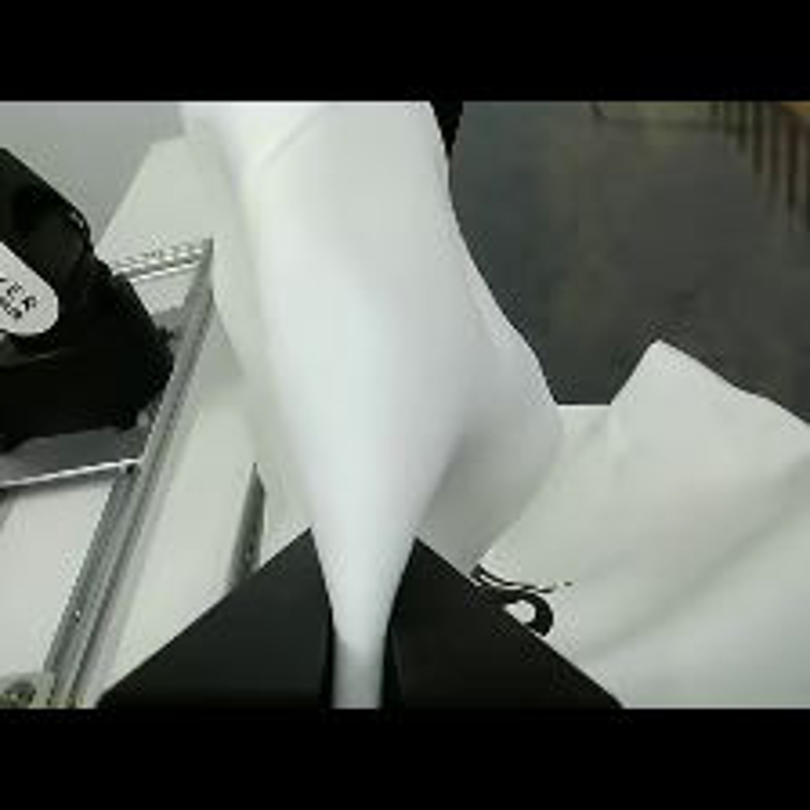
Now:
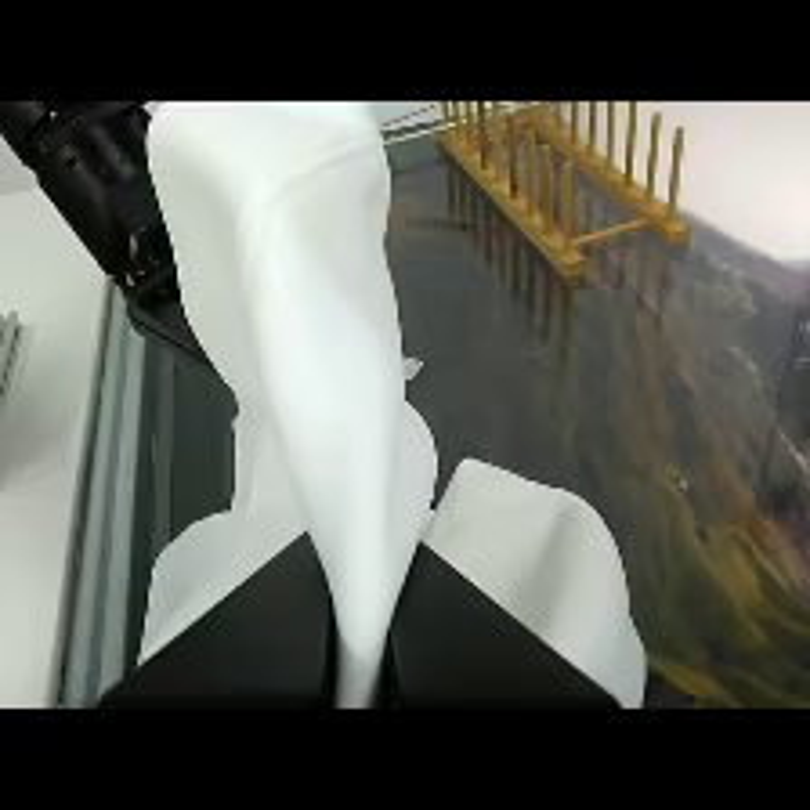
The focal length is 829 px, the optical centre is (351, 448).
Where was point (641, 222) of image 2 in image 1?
out of view
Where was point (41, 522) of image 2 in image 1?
[226, 450]
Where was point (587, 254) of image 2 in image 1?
out of view
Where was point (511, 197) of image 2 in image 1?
out of view
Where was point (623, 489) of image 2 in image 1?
out of view
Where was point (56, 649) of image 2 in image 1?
[225, 580]
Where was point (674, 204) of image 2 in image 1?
out of view
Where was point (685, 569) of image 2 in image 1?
out of view
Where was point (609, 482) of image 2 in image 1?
out of view
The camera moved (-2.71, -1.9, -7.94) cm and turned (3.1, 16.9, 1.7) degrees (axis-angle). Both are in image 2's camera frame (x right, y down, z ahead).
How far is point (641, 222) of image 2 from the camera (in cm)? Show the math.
In image 1: out of view, so can't triangulate
Depth ≈ 83.0 cm
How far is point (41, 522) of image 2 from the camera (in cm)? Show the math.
In image 1: (226, 450)
Lens distortion: small
Without the rotation = (226, 450) rotated by (-3.1, -16.9, -1.7) degrees = (-44, 506)
Disparity in x = -44 - 41 = -85 px
Pixels from centre = -44 - 351 = -395 px
Depth = (focal length × move right - pixels from centre × move ahead) / disparity = (829 × (-2.71) - (-395) × (-7.94)) / (-85) = (-2246.59 - 3136.3) / (-85) = -5382.89 / (-85) = 63.3 cm
